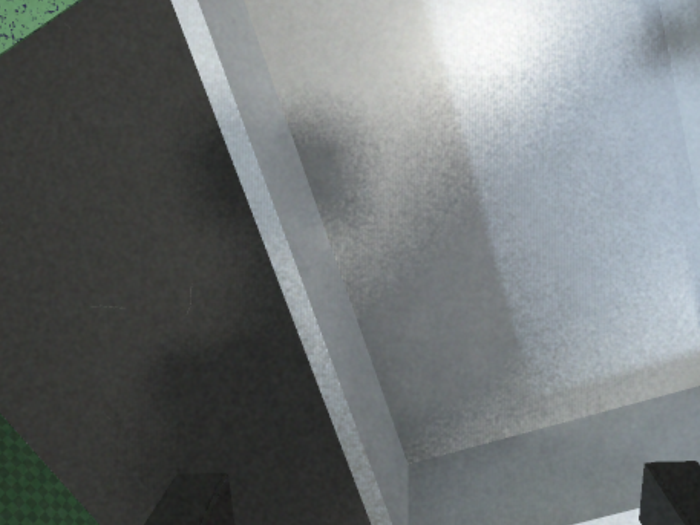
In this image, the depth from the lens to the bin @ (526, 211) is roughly 26 cm.
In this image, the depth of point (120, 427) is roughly 30 cm.
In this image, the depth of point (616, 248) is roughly 26 cm.
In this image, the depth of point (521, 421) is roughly 28 cm.
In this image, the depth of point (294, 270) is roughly 20 cm.
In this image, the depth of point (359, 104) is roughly 26 cm.
